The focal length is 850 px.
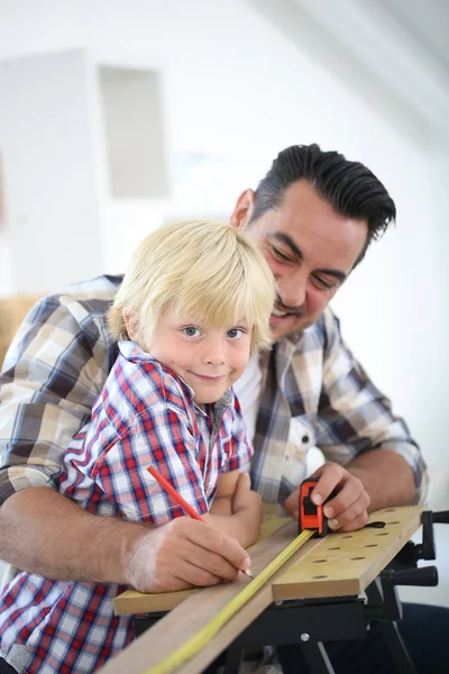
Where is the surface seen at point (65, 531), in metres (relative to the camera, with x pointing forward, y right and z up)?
(1.14, -0.21, -0.26)

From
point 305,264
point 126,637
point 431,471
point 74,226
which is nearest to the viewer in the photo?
point 126,637

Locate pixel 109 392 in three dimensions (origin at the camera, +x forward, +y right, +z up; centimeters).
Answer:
(118, -16, -8)

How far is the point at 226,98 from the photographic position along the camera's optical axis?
4.43 m

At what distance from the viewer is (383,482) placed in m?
1.56

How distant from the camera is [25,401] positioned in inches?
53.6

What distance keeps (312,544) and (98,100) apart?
2225mm

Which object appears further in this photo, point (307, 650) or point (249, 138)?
point (249, 138)

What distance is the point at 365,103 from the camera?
440 cm

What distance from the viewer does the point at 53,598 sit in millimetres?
1202

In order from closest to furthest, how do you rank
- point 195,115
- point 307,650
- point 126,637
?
point 307,650 → point 126,637 → point 195,115

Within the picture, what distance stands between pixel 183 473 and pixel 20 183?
2.16 metres

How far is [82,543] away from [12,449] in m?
0.26

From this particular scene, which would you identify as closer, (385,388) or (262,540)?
(262,540)

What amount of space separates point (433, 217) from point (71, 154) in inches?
90.6

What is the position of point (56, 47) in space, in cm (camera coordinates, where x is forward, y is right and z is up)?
(387, -76, 132)

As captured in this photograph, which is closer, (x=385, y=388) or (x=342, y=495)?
(x=342, y=495)

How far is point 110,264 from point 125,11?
161 cm

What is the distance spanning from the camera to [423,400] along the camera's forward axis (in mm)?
4668

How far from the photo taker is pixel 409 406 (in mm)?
4656

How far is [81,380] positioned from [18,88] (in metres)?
1.86

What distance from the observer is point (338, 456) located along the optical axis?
6.13 feet

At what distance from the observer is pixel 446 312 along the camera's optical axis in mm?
4637
